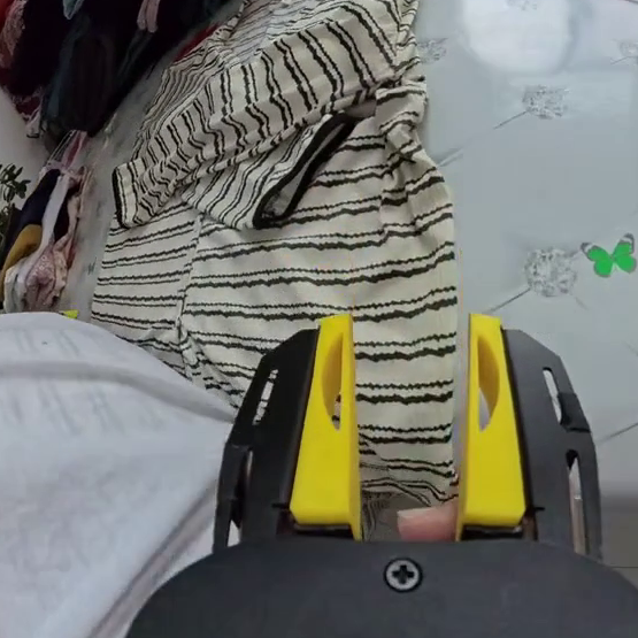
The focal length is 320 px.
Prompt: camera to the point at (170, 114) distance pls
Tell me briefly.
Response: Roughly 411 mm.

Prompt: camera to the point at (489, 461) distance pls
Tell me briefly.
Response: Roughly 60 mm.

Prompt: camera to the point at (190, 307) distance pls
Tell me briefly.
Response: Roughly 332 mm.

